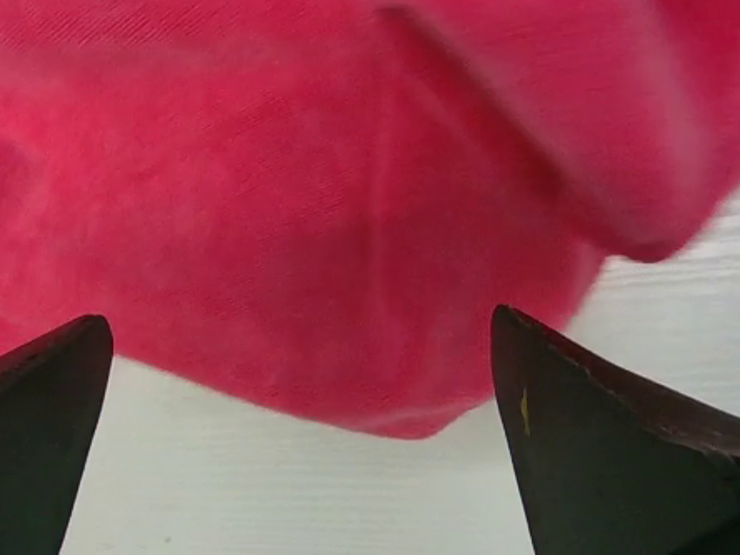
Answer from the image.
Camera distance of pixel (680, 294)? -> around 19.8 centimeters
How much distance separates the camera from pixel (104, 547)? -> around 28.9 centimeters
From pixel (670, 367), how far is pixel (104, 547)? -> around 24.3 centimeters
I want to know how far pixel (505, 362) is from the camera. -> around 14.2 centimeters
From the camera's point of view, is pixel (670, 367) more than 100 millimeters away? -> yes
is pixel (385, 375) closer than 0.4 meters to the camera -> yes
